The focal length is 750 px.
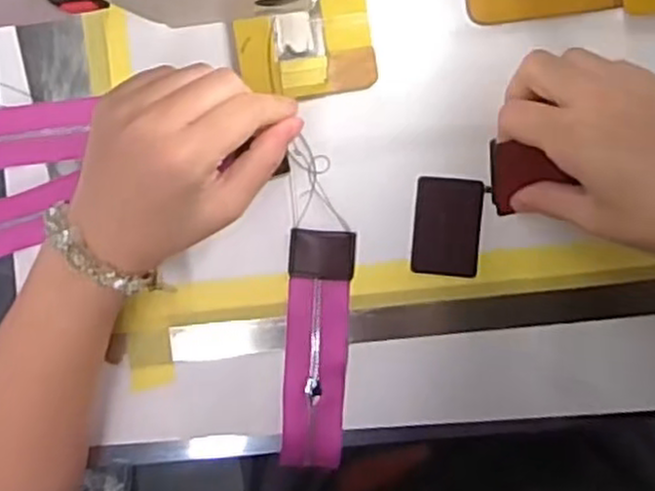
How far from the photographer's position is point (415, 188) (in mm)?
404

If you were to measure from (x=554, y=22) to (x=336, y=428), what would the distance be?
24.5 cm

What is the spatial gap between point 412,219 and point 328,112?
0.073 m

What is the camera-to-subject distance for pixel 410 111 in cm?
39.8

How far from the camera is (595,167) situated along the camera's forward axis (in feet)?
1.086

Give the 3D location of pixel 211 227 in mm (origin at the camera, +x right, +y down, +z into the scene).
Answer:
(-55, -9, 346)

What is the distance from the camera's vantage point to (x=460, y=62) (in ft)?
1.299

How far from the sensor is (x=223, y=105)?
1.046 ft

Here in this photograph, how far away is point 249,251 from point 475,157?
0.485ft

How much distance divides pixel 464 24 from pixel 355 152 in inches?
3.48

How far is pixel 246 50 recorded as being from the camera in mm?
391

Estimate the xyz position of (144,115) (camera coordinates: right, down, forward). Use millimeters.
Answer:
(-78, -56, 312)

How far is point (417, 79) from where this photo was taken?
0.396 meters

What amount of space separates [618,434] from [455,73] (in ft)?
0.937

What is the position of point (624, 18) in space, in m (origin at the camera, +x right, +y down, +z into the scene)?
(0.153, -0.119, 0.393)

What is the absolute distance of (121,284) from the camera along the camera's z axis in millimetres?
349

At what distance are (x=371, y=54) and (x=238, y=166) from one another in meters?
0.104

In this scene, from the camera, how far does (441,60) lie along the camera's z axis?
39.5 cm
